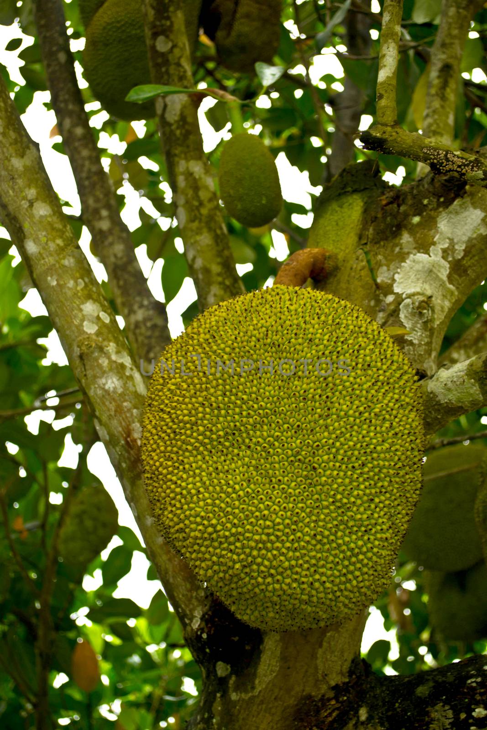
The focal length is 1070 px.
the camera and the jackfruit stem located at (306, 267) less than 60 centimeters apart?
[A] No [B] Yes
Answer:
[A] No
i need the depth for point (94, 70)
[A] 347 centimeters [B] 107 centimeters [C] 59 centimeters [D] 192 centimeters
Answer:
[D] 192 centimeters
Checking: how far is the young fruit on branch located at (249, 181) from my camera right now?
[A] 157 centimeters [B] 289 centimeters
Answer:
[A] 157 centimeters
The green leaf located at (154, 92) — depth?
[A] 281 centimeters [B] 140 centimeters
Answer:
[B] 140 centimeters
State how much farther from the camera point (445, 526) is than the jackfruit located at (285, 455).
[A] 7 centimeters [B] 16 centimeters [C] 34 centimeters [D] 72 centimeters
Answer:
[D] 72 centimeters
